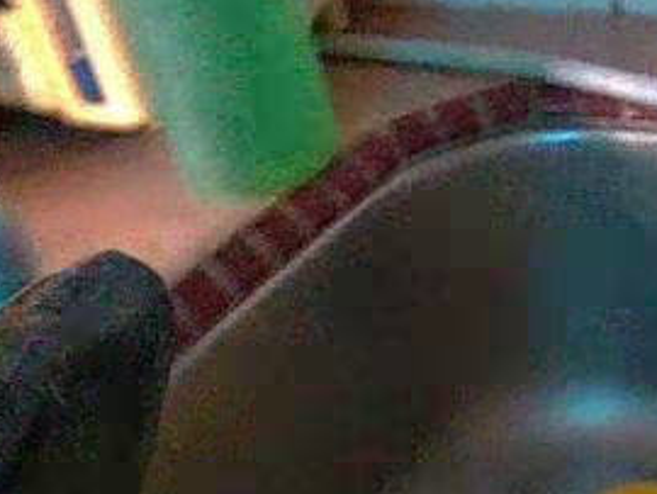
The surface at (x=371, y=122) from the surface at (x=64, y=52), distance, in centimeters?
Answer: Somewhere around 11.7 centimeters.
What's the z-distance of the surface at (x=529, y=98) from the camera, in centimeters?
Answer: I'd say 37.9 centimeters.
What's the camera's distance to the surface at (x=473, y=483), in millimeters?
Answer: Around 394 millimeters.
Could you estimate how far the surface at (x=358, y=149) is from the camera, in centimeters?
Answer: Close to 37.0 centimeters.
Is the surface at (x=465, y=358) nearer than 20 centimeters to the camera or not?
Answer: No.
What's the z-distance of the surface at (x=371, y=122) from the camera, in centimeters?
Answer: Maybe 38.2 centimeters.
